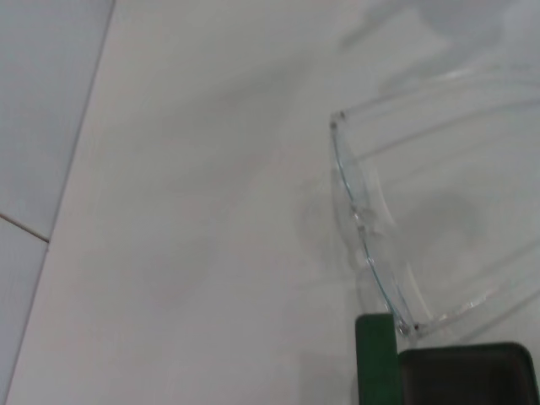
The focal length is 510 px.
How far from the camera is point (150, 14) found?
552 mm

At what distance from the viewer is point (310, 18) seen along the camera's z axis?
430 mm

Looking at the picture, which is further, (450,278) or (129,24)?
(129,24)

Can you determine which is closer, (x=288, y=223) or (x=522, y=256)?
(x=522, y=256)

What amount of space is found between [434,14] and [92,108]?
32.3cm

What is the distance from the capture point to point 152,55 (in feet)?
1.686

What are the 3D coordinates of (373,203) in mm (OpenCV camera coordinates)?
(68, -1, 323)

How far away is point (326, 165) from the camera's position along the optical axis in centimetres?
35.3

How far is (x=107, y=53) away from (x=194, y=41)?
0.370ft

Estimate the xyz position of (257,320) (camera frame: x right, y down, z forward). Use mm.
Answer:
(-4, 72, 322)

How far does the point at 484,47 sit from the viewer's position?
34.0 cm

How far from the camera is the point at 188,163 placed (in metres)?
0.415

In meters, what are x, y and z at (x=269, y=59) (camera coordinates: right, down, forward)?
(0.004, -0.121, 0.429)

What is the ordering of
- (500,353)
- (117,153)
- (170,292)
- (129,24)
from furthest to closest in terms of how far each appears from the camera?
(129,24), (117,153), (170,292), (500,353)

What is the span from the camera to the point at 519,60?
325 mm

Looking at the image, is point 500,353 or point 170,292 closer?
point 500,353

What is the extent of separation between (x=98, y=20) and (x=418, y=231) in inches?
16.55

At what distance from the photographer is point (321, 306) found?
1.009 ft

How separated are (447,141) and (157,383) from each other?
0.239 meters

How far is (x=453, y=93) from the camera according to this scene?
335 millimetres

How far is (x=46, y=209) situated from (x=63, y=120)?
8.9 cm

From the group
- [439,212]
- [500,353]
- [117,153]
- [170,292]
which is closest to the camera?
[500,353]

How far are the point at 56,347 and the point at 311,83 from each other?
276 mm
